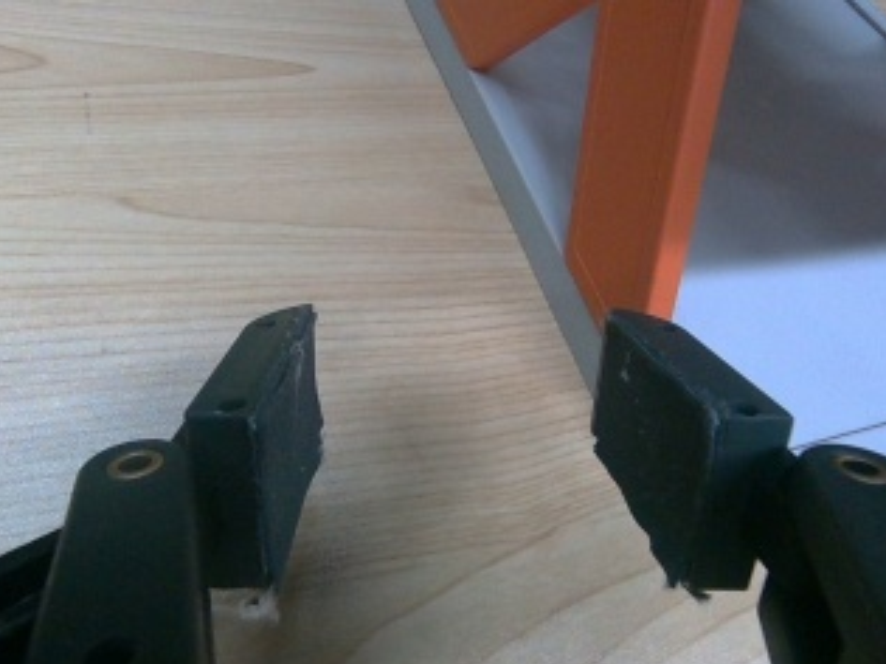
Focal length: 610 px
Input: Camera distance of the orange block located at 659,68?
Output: 11.5 cm.
